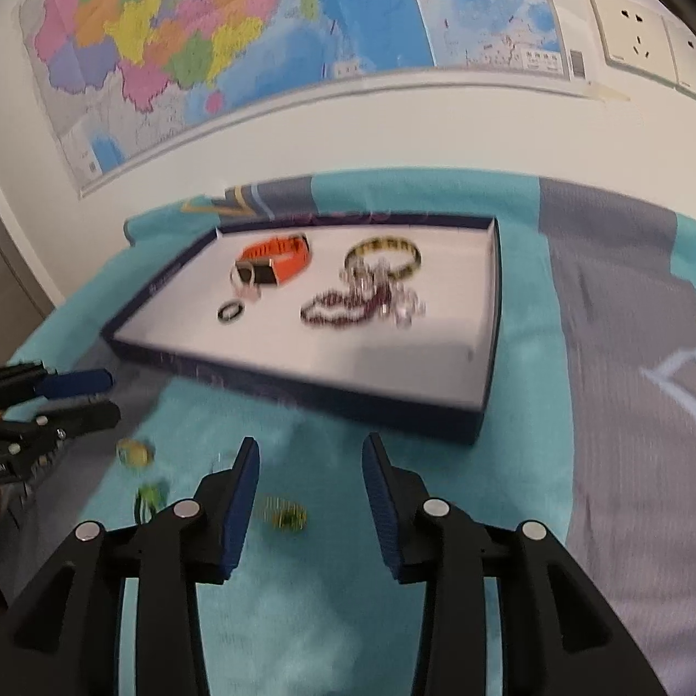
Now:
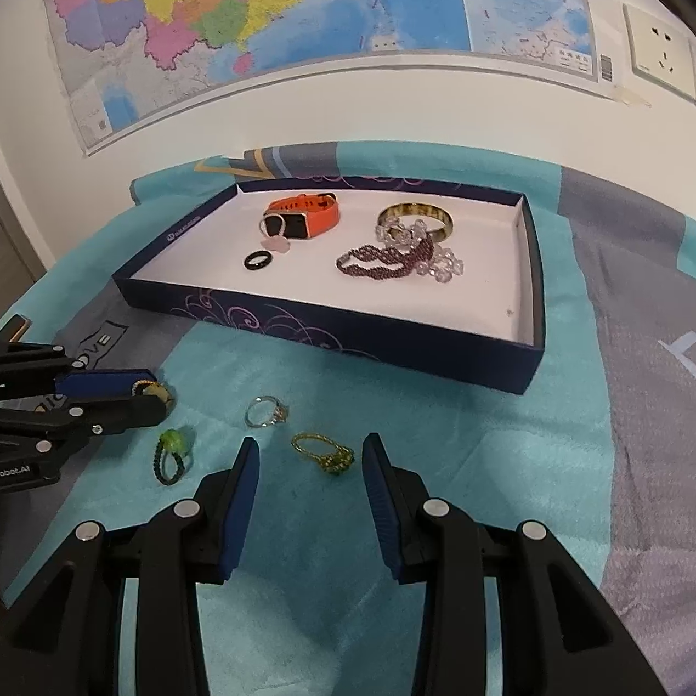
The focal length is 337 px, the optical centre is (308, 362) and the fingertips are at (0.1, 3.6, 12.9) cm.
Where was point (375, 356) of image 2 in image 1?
[326, 413]
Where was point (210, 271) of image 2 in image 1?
[186, 325]
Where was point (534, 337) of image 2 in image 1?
[484, 389]
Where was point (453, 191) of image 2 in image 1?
[422, 220]
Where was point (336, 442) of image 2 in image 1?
[293, 502]
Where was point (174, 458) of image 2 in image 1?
[149, 508]
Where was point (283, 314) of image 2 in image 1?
[244, 375]
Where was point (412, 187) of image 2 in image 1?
[380, 221]
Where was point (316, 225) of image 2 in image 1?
[285, 270]
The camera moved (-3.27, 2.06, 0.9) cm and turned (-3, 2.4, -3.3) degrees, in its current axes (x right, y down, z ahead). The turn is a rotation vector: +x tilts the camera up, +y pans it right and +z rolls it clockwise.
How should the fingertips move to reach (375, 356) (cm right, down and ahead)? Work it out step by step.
Match in image 1: (326, 413)
Lens distortion: small
Without the rotation = (326, 413) rotated by (3, -2.4, 3.3) degrees = (309, 396)
Parallax in x = 309 - 375 = -66 px
Pixels from centre = 309 - 308 = 1 px
Depth = (focal length × move right - pixels from centre × move ahead) / parallax = (337 × (-3.27) - 1 × 0.9) / (-66) = (-1101.99 - 0.9) / (-66) = -1102.89 / (-66) = 16.7 cm
Right of the camera = (x - centre x) × depth / focal length = (375 - 308) × 16.7 / 337 = 3.3 cm
Down from the camera = (y - centre y) × depth / focal length = (356 - 362) × 16.7 / 337 = -0.3 cm
From the fingertips = (right, down, depth) - fingertips = (3.3, -0.3, 16.7) - (0.1, 3.6, 12.9) = (3.2, -3.9, 3.8) cm
Between the fingers? no
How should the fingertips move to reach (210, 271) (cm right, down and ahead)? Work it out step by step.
Match in image 1: (186, 325)
Lens distortion: small
Without the rotation = (186, 325) rotated by (3, -2.4, 3.3) degrees = (172, 299)
Parallax in x = 172 - 210 = -38 px
Pixels from centre = 172 - 308 = -136 px
Depth = (focal length × move right - pixels from centre × move ahead) / parallax = (337 × (-3.27) - (-136) × 0.9) / (-38) = (-1101.99 - (-122.4)) / (-38) = -979.59 / (-38) = 25.8 cm
Right of the camera ≈ -7.9 cm
Down from the camera ≈ -7.4 cm
From the fingertips = (right, down, depth) - fingertips = (-7.9, -7.4, 25.8) - (0.1, 3.6, 12.9) = (-8.0, -11.0, 12.9) cm
Between the fingers? no
